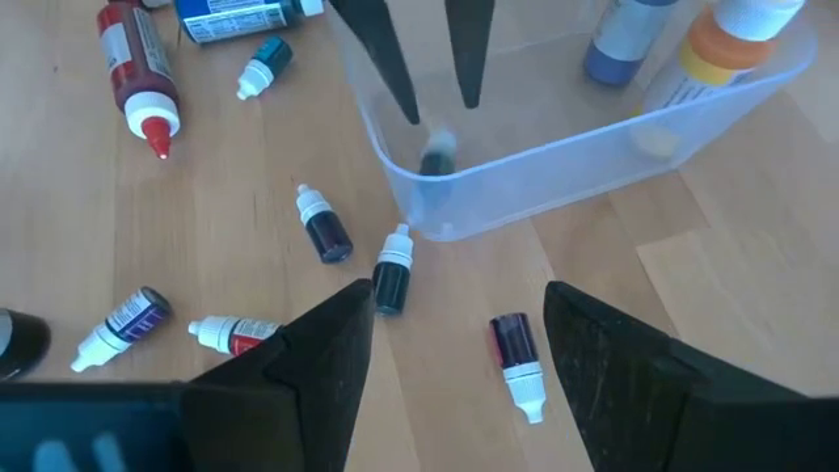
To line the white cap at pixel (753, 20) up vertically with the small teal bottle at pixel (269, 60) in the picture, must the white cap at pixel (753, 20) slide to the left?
yes
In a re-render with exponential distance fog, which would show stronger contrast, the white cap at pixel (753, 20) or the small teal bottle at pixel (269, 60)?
the white cap
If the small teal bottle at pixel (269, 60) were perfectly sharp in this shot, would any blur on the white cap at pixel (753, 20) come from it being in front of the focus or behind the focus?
in front of the focus
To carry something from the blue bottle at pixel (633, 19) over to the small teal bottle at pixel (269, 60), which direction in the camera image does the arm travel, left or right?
left
